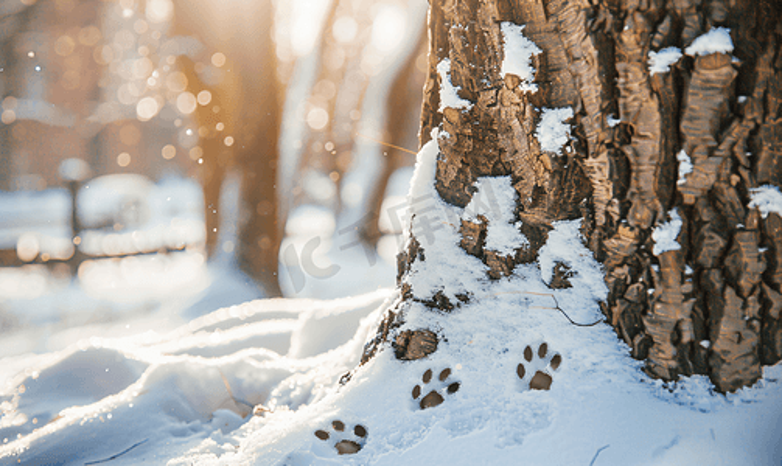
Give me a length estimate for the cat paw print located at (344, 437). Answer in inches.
approx. 1.8 in
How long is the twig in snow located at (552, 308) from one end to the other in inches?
approx. 3.9 in
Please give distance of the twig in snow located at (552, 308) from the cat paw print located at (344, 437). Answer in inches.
approx. 8.9 in
